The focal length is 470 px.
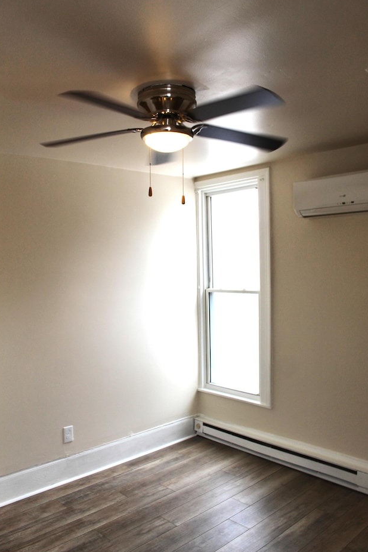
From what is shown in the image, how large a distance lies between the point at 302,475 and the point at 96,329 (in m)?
1.98

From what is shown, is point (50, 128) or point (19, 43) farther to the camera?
point (50, 128)

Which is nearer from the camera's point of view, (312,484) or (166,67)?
(166,67)

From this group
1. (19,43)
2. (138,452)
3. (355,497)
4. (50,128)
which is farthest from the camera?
(138,452)

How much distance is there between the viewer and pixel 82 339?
3.77 meters

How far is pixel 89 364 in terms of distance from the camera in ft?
12.5

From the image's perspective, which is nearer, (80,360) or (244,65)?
(244,65)

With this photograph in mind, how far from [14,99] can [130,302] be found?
218 cm

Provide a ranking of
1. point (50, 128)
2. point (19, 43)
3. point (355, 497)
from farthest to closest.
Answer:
point (355, 497), point (50, 128), point (19, 43)

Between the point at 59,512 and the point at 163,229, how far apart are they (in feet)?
7.97

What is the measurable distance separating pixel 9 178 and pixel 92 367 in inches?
62.3

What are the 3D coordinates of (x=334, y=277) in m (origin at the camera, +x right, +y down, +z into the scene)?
(1.13, 0.01, 3.57)

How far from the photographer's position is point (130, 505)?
328 cm

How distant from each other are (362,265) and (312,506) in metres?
1.69

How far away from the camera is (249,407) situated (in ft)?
13.8

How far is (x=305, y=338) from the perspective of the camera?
377 centimetres

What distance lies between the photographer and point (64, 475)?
11.9 feet

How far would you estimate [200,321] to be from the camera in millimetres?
4655

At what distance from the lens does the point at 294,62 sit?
6.26 feet

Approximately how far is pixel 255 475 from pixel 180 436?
981 mm

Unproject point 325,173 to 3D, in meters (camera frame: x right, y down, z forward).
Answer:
(1.07, -0.78, 3.60)

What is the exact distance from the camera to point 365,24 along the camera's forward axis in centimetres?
161

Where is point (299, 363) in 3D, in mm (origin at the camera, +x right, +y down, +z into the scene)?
(931, 705, 3827)
